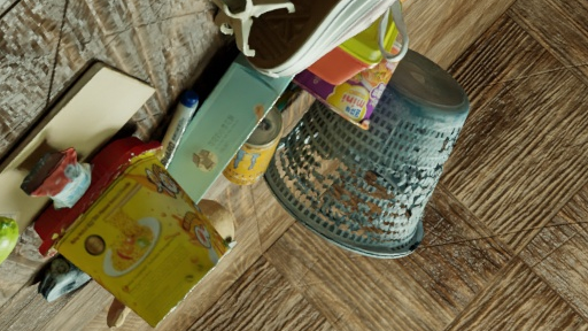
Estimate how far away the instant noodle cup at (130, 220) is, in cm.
84.2
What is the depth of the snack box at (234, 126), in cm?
95.0
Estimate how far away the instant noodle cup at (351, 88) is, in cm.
114.7
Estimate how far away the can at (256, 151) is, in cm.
116.4
